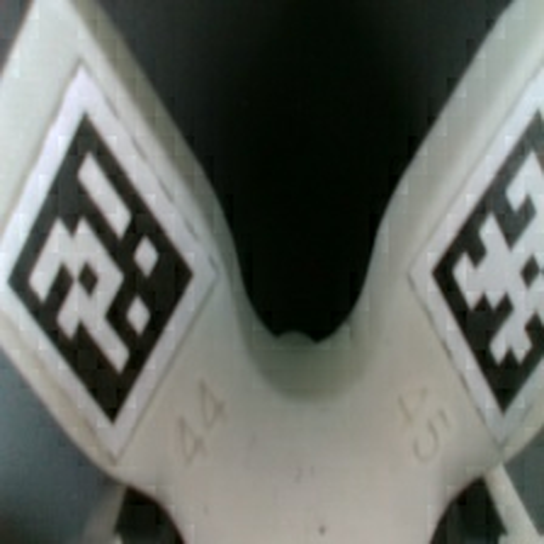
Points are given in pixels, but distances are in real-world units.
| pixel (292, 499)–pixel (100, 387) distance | 0.033m |
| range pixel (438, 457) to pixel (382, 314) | 0.018m |
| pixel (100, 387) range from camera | 0.061m |
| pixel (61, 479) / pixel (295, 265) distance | 0.075m |
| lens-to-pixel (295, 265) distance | 0.101m |
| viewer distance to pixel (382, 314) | 0.063m |
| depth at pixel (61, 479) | 0.109m |
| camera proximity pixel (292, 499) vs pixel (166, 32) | Pixel (292, 499) |
